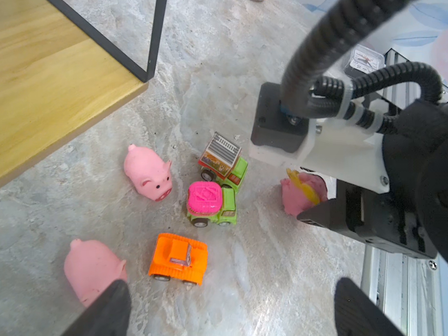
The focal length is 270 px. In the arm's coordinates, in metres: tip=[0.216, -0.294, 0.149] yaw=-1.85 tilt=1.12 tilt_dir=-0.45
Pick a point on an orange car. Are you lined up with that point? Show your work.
Orange car: pixel (180, 254)
Going straight down, the gripper lands at: (167, 324)
Error right in the picture ~ 0.000 m
Error up in the picture ~ 0.037 m
Picture right, in the arm's axes = (cos(yaw), sin(yaw)) = (cos(-1.85), sin(-1.85)) = (-0.276, -0.961)
Picture up, in the arm's axes = (-sin(yaw), cos(yaw)) = (0.961, -0.276)
Move = error right * picture right + error up * picture up = 0.000 * (-0.276, -0.961) + 0.037 * (0.961, -0.276) = (0.036, -0.010) m
New position = tip + move = (0.216, -0.294) + (0.036, -0.010) = (0.252, -0.304) m
Distance to move = sqrt(0.036**2 + (-0.010)**2) = 0.037 m
Lined up (within 0.02 m)? 0.037 >= 0.02, so no
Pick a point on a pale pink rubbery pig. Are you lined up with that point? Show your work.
Pale pink rubbery pig: pixel (147, 171)
Going straight down, the gripper lands at: (167, 324)
Error right in the picture ~ -0.033 m
Error up in the picture ~ 0.099 m
Picture right, in the arm's axes = (cos(yaw), sin(yaw)) = (cos(-1.85), sin(-1.85)) = (-0.276, -0.961)
Picture up, in the arm's axes = (-sin(yaw), cos(yaw)) = (0.961, -0.276)
Move = error right * picture right + error up * picture up = -0.033 * (-0.276, -0.961) + 0.099 * (0.961, -0.276) = (0.104, 0.004) m
New position = tip + move = (0.216, -0.294) + (0.104, 0.004) = (0.320, -0.290) m
Distance to move = sqrt(0.104**2 + 0.004**2) = 0.104 m
Lined up (within 0.02 m)? 0.104 >= 0.02, so no
